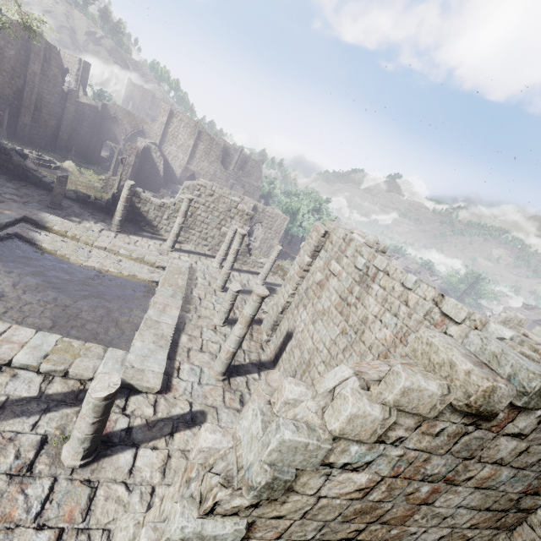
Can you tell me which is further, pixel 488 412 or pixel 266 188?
pixel 266 188

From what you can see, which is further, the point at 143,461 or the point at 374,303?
the point at 374,303

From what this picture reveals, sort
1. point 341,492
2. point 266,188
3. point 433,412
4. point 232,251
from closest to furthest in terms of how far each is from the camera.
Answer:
point 433,412 → point 341,492 → point 232,251 → point 266,188

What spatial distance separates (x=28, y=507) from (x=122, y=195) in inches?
600

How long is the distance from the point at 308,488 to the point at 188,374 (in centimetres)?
815

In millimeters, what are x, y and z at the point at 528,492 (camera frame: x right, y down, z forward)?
(3291, 2828, 3447)

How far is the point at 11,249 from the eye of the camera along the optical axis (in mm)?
11633

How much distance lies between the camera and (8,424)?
240 inches

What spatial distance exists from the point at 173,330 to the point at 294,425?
9.67 meters

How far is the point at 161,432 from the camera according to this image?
7.54m

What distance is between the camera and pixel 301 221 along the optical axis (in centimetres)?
4344

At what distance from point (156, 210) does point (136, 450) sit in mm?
16502

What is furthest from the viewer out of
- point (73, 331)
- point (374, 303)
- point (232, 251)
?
point (232, 251)

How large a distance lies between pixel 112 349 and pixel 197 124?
46142mm

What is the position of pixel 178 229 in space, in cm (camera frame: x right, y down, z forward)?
(-611, -273, 1803)

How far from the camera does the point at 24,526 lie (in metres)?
4.92

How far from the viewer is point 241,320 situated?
959cm

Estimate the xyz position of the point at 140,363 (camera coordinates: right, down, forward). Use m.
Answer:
(-4.25, 3.03, 8.85)

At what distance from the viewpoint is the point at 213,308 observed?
47.7ft

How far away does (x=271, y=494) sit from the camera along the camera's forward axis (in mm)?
2438

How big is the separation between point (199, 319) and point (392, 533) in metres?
10.9

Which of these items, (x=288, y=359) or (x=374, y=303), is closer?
(x=374, y=303)

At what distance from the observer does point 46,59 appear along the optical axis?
3231 cm
